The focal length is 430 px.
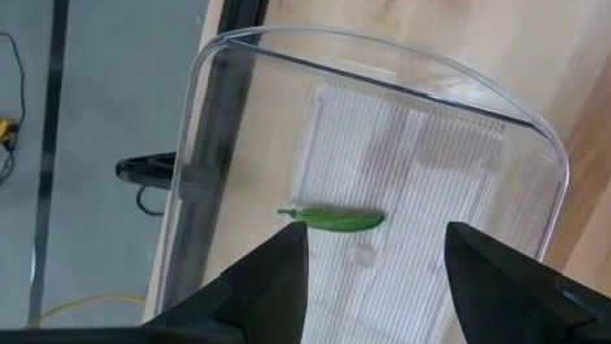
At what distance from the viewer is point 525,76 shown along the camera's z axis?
0.728ft

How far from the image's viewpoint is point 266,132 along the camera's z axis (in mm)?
296

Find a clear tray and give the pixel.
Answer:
(489, 179)

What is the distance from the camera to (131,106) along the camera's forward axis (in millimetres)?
1524

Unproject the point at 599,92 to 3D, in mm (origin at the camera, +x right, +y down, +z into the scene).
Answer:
(153, -42, 208)

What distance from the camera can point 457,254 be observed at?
0.310 feet

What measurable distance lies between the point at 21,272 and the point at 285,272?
2.314m

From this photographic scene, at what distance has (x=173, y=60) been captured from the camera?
1414mm

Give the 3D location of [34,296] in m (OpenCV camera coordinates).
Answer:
(-1.195, 0.551, 1.960)

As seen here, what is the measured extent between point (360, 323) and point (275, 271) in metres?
0.234

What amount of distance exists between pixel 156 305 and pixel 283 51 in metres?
0.228

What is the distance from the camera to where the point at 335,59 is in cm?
26.7

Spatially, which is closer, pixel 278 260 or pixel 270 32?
pixel 278 260

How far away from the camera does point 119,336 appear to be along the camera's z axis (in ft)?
0.122

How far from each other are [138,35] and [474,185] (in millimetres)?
1460

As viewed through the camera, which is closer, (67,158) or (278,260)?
(278,260)

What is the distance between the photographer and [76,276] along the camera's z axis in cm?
180.9

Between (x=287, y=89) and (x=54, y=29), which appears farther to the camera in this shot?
(x=54, y=29)
